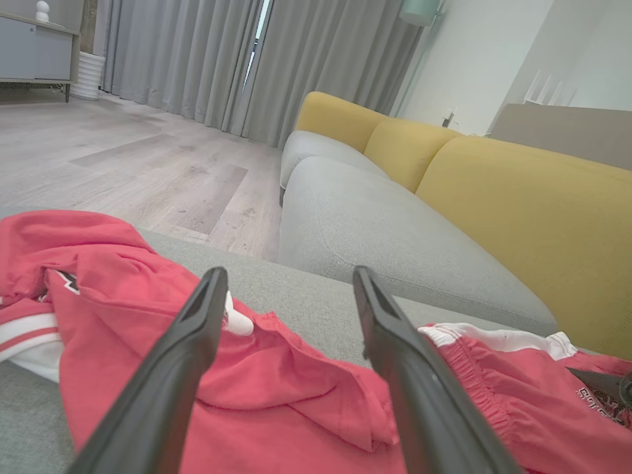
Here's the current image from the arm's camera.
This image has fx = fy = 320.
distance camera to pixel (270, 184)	83.0 in
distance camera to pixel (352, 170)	52.0 in
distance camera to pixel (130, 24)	115.3 in
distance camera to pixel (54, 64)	77.7 in
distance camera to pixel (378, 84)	132.7 in
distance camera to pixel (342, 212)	30.9 in
